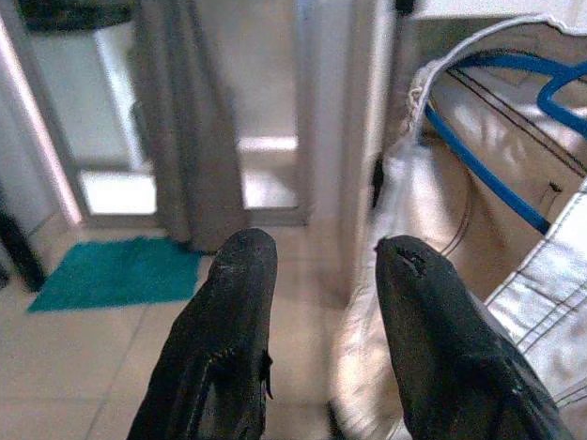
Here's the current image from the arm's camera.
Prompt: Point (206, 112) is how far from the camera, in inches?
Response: Roughly 39.1in.

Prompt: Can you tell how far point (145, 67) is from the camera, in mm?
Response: Depth: 962mm.

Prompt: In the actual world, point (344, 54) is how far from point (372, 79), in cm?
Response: About 36.7cm, straight-line.

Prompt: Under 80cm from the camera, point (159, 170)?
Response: no

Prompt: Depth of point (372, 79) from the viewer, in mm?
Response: Looks like 754mm.

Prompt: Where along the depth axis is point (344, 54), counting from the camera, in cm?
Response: About 107.1cm.

